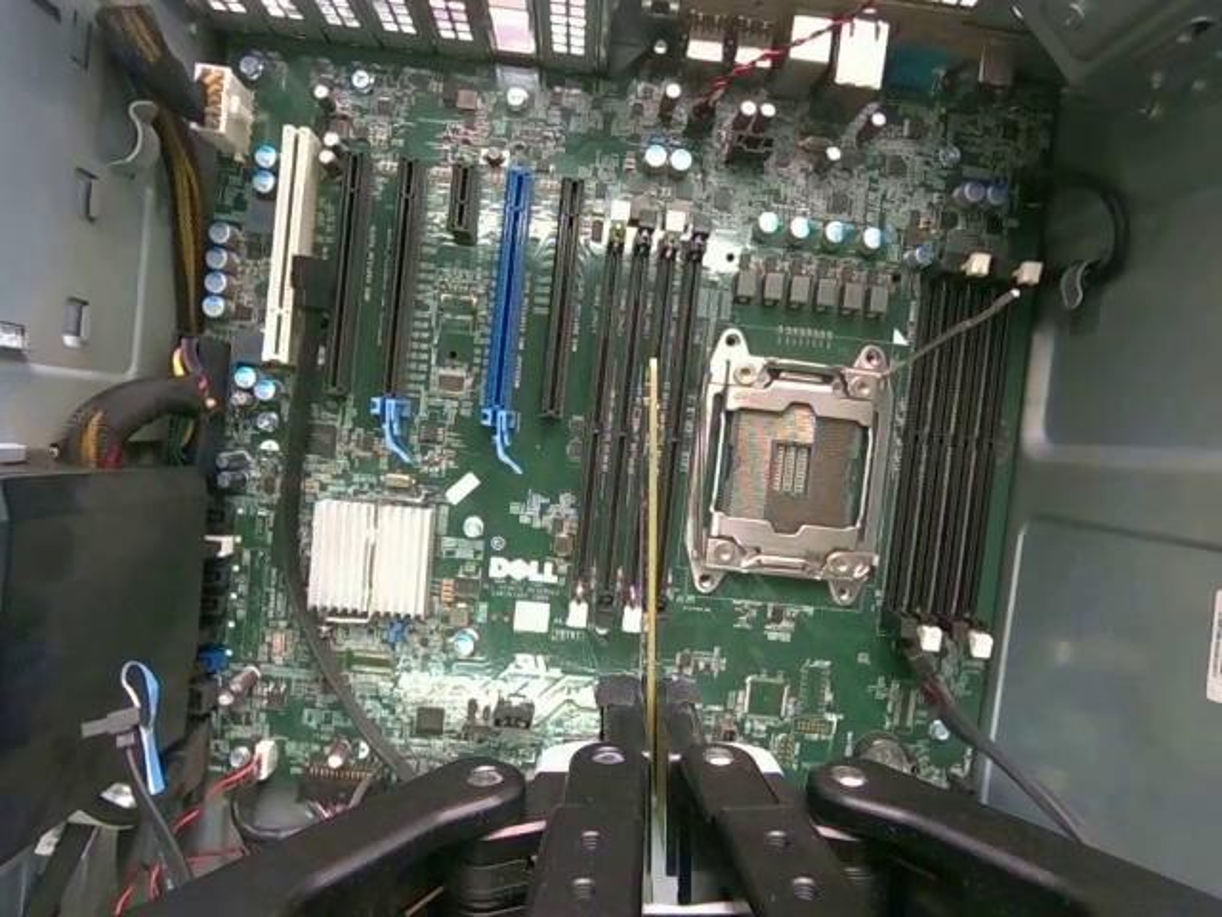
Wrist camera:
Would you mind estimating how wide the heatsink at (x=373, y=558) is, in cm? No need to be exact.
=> Looks like 4 cm.
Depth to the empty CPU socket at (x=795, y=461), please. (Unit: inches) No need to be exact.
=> It's about 12 in away.
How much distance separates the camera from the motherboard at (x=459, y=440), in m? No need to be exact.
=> Approximately 0.29 m.
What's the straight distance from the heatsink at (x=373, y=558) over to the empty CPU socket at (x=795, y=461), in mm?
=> ~168 mm
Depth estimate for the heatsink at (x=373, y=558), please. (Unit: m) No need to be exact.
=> It's about 0.29 m away.
